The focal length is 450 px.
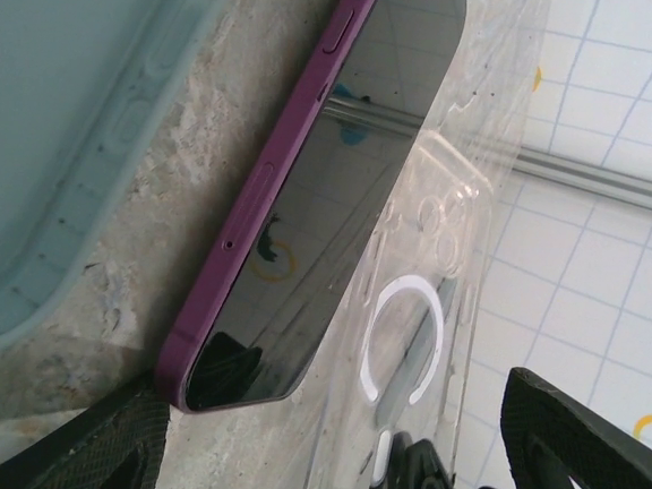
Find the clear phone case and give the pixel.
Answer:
[421, 329]

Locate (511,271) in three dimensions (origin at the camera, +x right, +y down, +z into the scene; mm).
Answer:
(266, 38, 633)

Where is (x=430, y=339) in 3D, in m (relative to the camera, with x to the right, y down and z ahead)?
(0.098, 0.088, 0.414)

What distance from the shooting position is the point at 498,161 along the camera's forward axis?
458mm

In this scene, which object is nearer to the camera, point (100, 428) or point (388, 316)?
point (100, 428)

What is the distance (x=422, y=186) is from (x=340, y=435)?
163mm

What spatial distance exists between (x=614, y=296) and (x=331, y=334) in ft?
1.808

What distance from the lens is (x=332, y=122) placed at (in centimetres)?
10.0

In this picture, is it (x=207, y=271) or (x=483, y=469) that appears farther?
(x=483, y=469)

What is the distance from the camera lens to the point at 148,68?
0.218 feet

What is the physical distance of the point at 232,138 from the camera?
0.295 ft

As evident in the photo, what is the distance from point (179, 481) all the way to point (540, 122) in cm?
60.7

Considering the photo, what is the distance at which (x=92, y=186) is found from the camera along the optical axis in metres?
0.064

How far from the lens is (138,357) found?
8.9 cm

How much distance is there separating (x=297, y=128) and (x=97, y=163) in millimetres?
39

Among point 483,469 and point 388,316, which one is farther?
point 483,469

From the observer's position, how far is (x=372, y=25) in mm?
99

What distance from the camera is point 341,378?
23.1 centimetres

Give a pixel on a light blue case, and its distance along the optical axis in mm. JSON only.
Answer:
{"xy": [48, 114], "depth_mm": 56}
